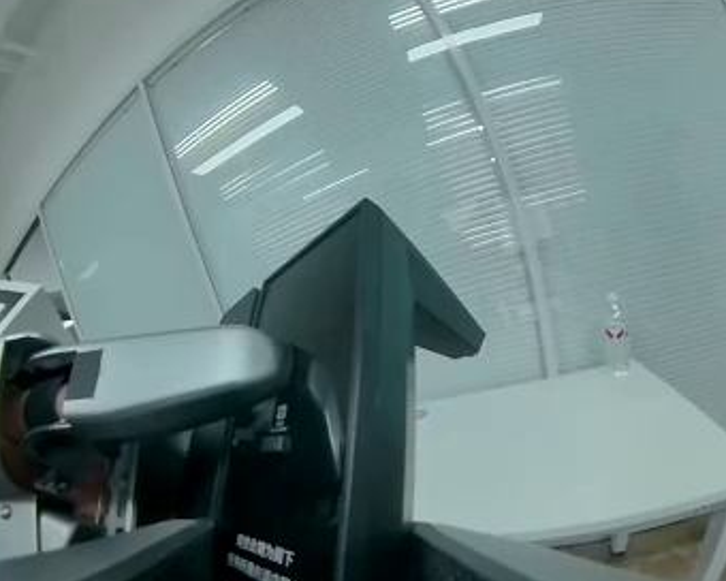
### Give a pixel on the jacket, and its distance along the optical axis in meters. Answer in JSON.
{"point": null, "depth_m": null}

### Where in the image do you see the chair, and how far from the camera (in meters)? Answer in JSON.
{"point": null, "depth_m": null}

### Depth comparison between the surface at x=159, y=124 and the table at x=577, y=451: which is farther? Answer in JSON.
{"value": "surface at x=159, y=124"}

